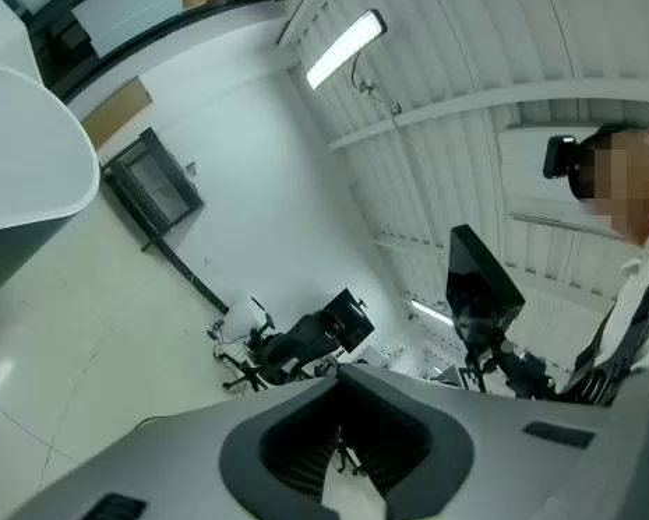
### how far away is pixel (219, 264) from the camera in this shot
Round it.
263 cm

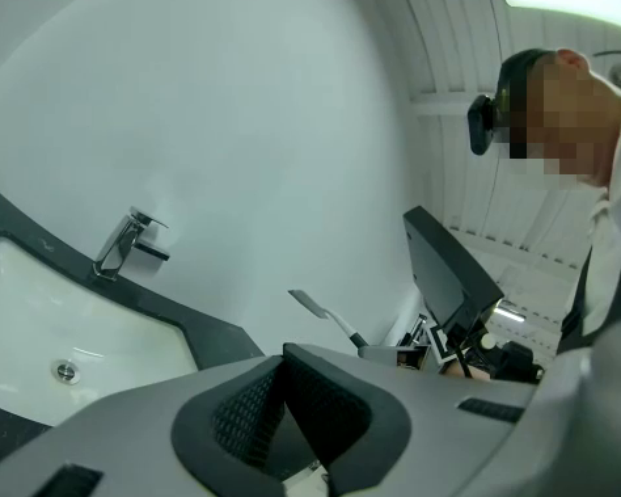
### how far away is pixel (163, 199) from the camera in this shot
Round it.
40 cm

